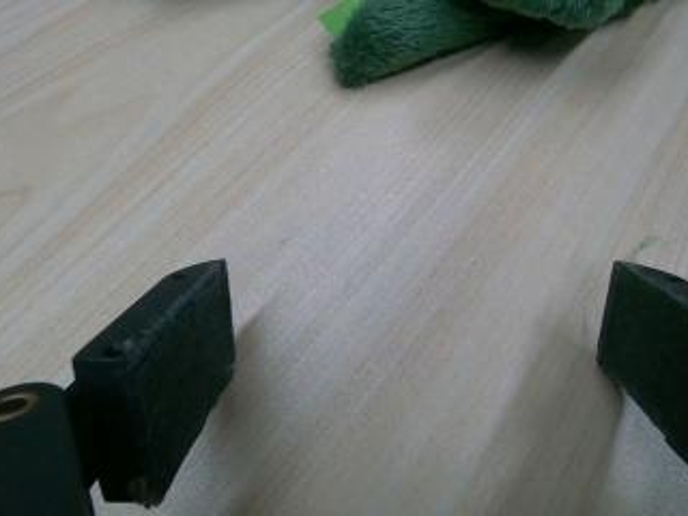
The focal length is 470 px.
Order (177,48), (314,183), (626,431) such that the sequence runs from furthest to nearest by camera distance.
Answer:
1. (177,48)
2. (314,183)
3. (626,431)

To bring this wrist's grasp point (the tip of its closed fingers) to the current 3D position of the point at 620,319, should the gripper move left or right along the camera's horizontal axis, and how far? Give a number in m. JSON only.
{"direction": "right", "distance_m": 0.033}

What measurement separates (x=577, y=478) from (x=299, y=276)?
73mm

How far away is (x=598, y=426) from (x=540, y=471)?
1.6cm

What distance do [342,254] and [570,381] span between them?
59 millimetres

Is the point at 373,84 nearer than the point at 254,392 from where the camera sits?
No

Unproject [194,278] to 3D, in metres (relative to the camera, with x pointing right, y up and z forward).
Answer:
(-0.025, -0.003, 0.080)

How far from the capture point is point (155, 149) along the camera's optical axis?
0.13 meters

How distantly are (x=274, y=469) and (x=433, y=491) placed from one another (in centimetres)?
3.2

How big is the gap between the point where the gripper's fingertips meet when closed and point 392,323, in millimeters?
12

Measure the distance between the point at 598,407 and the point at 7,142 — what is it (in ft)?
0.55

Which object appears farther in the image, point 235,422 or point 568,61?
point 568,61

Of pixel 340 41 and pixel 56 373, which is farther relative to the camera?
pixel 340 41

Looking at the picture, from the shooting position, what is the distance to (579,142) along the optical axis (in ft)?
0.42

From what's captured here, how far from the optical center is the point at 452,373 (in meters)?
0.10

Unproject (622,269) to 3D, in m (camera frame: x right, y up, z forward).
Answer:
(0.050, -0.002, 0.080)

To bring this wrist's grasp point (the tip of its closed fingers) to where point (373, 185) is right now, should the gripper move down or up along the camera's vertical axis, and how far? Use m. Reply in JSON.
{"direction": "up", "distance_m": 0.027}

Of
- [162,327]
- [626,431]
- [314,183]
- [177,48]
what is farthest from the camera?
[177,48]

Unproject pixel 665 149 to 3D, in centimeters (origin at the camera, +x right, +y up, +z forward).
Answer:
(9.1, 3.1, 12.5)

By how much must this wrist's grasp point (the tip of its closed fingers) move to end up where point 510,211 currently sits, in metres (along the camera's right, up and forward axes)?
(0.026, 0.020, 0.006)

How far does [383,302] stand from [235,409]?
40 mm

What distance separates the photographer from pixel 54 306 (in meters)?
0.11

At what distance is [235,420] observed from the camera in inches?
3.89

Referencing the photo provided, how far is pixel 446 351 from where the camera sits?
4.04 inches

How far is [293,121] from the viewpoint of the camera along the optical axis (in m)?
0.14

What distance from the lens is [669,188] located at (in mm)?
119

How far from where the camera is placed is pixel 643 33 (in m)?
0.15
